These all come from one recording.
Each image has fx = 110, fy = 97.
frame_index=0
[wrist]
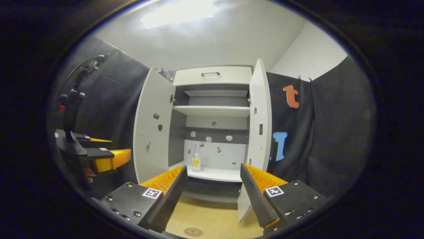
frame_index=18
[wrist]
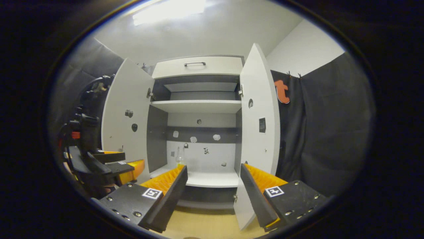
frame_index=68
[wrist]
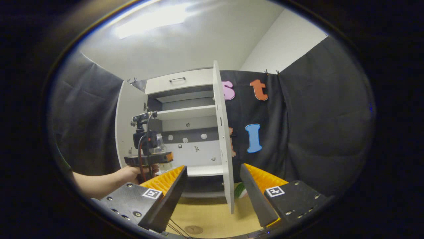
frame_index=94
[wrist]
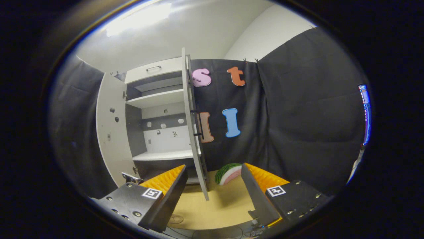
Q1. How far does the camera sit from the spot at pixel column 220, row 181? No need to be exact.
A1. About 709 millimeters.

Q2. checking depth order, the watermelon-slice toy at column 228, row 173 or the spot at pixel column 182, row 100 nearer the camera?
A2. The watermelon-slice toy at column 228, row 173.

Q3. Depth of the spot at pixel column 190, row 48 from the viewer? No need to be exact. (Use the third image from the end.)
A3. About 1759 millimeters.

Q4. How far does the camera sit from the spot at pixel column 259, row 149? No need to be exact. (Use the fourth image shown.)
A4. About 1082 millimeters.

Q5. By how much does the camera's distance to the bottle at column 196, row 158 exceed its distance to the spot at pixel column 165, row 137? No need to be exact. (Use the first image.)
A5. About 97 millimeters.

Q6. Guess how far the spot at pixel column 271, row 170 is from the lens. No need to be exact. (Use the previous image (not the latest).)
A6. About 933 millimeters.

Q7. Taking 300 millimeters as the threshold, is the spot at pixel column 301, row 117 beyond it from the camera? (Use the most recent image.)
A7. Yes.

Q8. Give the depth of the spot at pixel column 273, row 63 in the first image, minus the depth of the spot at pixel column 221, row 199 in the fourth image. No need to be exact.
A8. 1497 millimeters.

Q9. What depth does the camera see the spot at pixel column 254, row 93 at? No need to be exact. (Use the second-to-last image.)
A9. About 1047 millimeters.

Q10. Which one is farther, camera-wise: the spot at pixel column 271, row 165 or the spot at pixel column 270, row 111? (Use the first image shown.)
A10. The spot at pixel column 271, row 165.

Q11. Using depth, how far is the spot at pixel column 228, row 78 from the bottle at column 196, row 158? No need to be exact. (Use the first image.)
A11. About 613 millimeters.

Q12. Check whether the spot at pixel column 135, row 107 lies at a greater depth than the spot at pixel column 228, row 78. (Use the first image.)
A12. Yes.

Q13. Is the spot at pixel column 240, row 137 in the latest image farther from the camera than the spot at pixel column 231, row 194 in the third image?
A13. Yes.

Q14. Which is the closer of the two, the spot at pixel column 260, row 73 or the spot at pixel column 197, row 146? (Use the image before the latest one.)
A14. The spot at pixel column 197, row 146.

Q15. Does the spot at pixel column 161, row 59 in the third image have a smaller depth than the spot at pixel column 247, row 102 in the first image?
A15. No.

